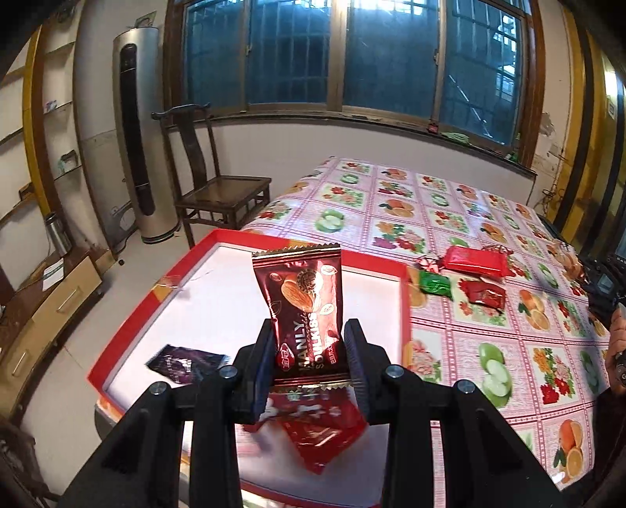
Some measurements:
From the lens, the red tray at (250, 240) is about 32.0 cm away.
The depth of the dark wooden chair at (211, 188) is 127.2 cm.
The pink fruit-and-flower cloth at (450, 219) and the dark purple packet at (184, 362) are 54.7 cm apart.
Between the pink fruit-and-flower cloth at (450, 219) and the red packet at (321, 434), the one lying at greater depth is the pink fruit-and-flower cloth.
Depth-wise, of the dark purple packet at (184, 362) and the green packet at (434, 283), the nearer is the dark purple packet.
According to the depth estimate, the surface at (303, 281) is 11.6 cm from the camera.
